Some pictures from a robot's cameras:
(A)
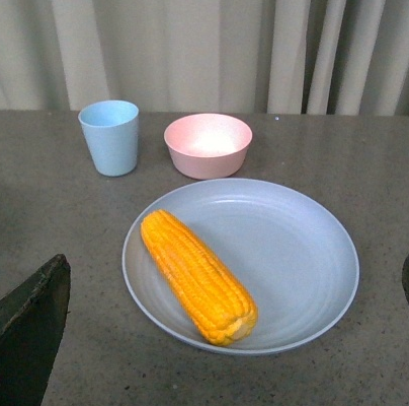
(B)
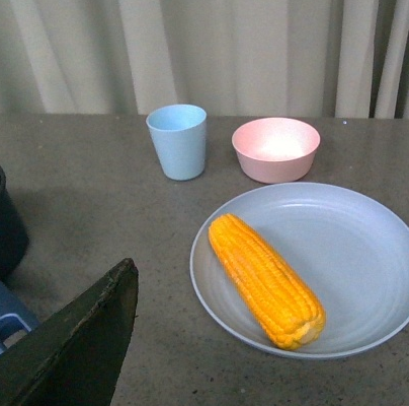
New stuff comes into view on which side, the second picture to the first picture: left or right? right
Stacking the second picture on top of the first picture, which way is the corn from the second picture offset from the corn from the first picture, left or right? right
